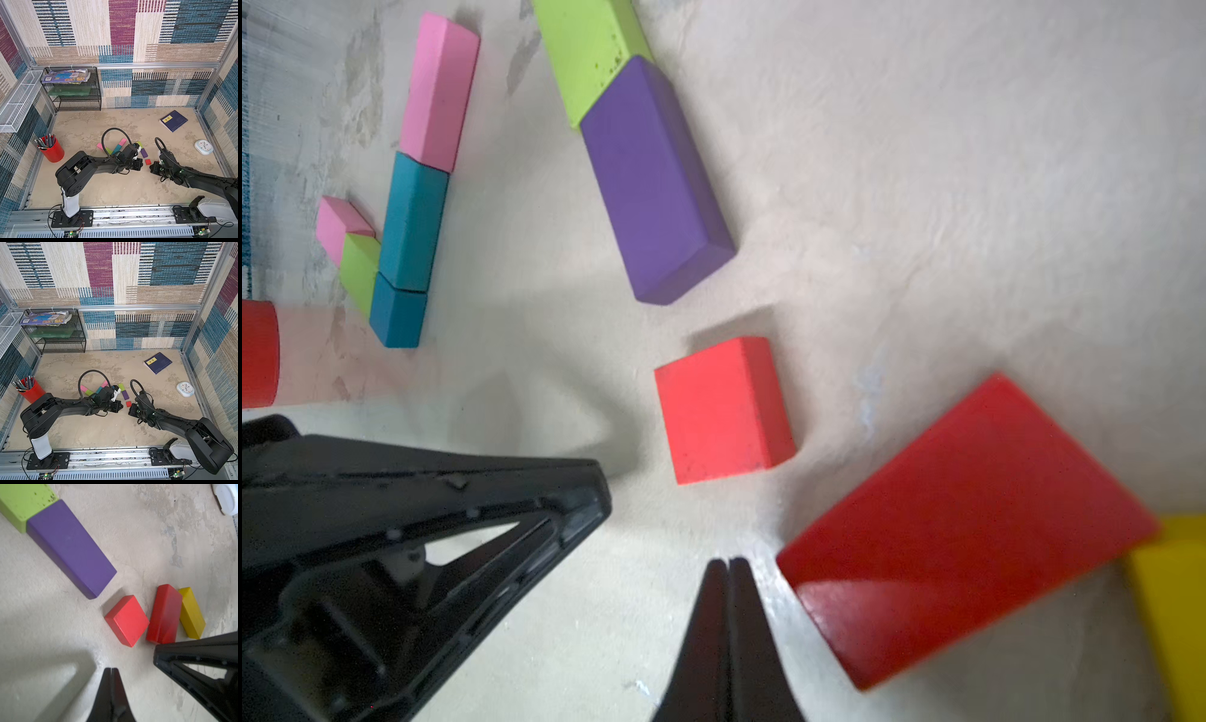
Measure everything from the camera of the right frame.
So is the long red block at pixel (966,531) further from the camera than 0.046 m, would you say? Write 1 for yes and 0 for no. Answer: 1
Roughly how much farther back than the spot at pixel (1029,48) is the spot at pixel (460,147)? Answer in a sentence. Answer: Along the optical axis, the spot at pixel (460,147) is offset behind the spot at pixel (1029,48) by 0.125 m.
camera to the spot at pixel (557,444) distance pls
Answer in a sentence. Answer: Seen from the camera, the spot at pixel (557,444) lies at a depth of 0.162 m.
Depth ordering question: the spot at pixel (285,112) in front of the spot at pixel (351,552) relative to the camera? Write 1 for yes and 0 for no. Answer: 0
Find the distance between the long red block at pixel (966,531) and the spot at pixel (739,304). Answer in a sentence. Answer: The Euclidean distance from the long red block at pixel (966,531) to the spot at pixel (739,304) measures 0.073 m.
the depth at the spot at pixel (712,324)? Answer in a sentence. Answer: The spot at pixel (712,324) lies at roughly 0.121 m from the camera.
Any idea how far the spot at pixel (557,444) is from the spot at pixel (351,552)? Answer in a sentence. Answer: distance from the spot at pixel (557,444) to the spot at pixel (351,552) is roughly 0.069 m
